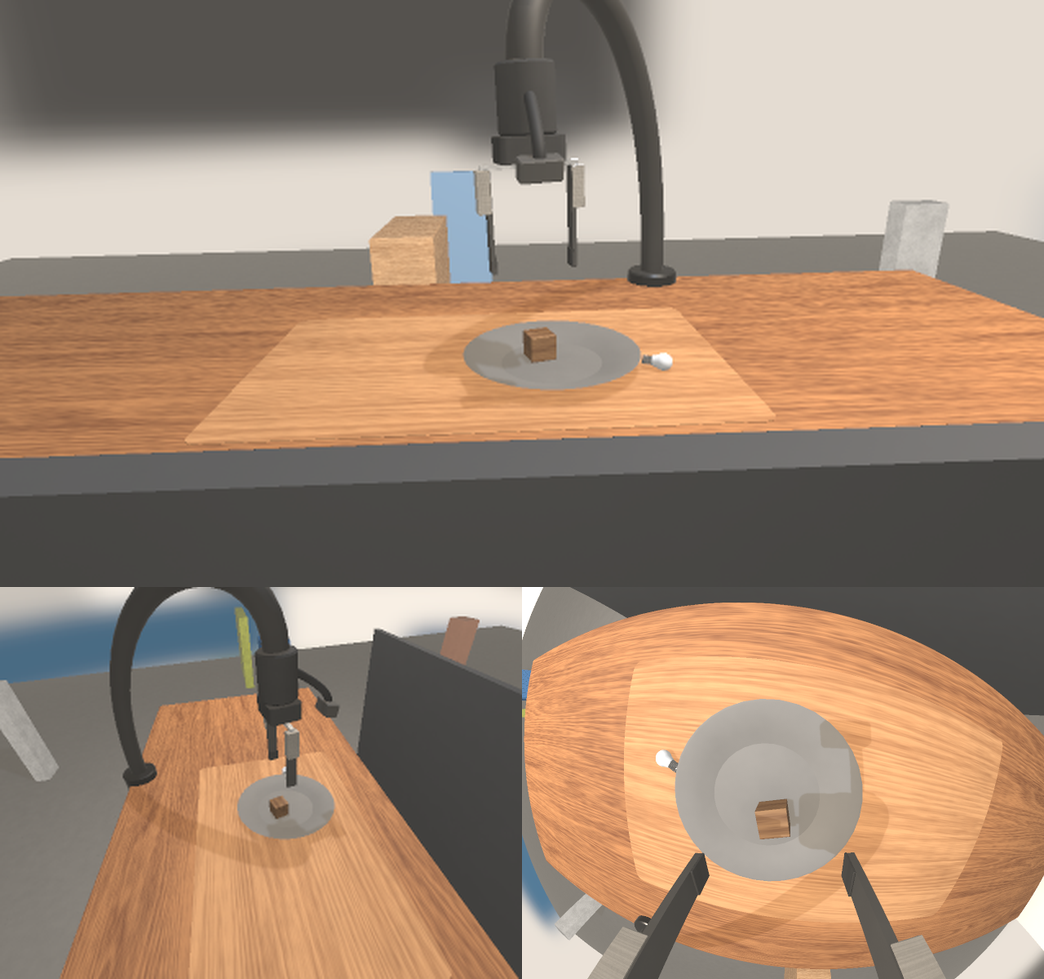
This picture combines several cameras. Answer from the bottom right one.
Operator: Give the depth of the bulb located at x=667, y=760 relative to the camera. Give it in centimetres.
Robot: It's about 22.3 centimetres away.
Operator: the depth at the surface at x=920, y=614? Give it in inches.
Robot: About 13.9 inches.
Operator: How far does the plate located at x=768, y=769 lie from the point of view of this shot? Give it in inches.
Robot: It's roughly 9.2 inches from the lens.
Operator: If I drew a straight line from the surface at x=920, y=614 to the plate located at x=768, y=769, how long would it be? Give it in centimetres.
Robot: Somewhere around 61.7 centimetres.
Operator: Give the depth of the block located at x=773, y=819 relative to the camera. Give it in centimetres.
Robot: Approximately 21.3 centimetres.
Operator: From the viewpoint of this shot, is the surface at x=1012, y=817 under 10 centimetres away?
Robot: no
